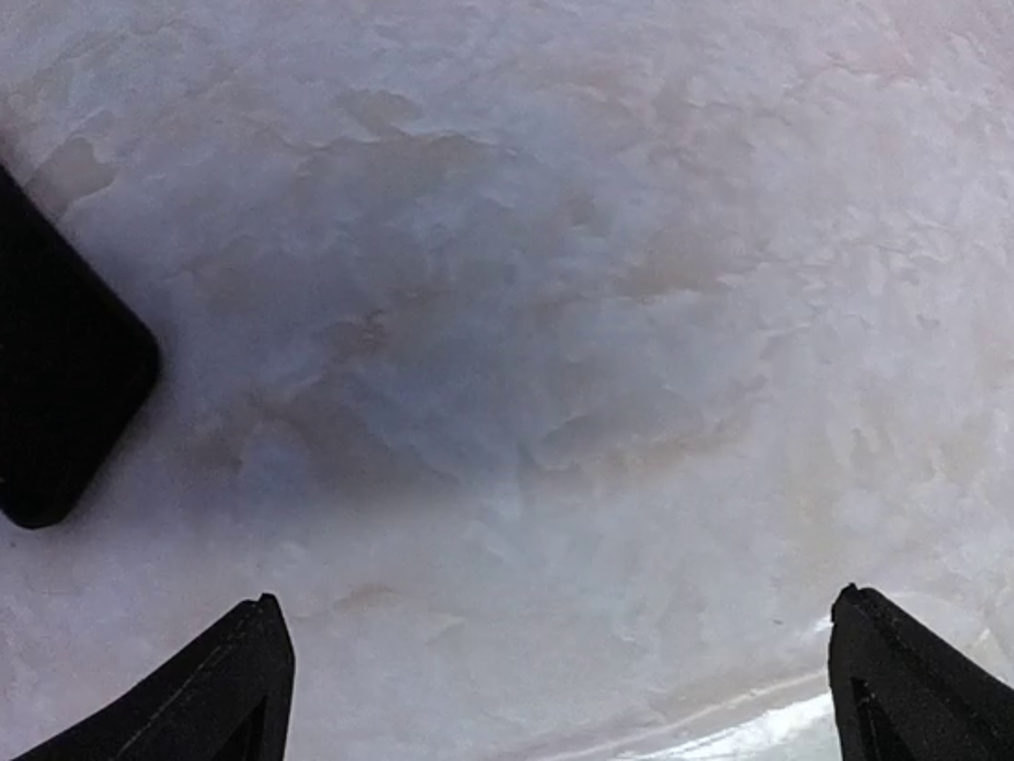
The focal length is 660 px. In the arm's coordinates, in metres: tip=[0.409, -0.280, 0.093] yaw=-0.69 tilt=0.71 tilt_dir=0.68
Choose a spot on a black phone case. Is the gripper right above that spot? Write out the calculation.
Black phone case: pixel (53, 360)
Where the gripper would land: (506, 569)
Offset right in the image ≈ -0.141 m
Offset up in the image ≈ 0.056 m
Image right, in the arm's axes = (cos(yaw), sin(yaw)) = (cos(-0.69), sin(-0.69)) = (0.771, -0.637)
Image up, in the arm's axes = (-sin(yaw), cos(yaw)) = (0.637, 0.771)
Move = offset right × image right + offset up × image up = -0.141 × (0.771, -0.637) + 0.056 × (0.637, 0.771) = (-0.073, 0.133) m
New position = tip + move = (0.409, -0.280) + (-0.073, 0.133) = (0.336, -0.147) m
Length of the move = √((-0.073)² + 0.133²) = 0.152 m
Lined up (within 0.02 m)? 0.152 ≥ 0.02, so no
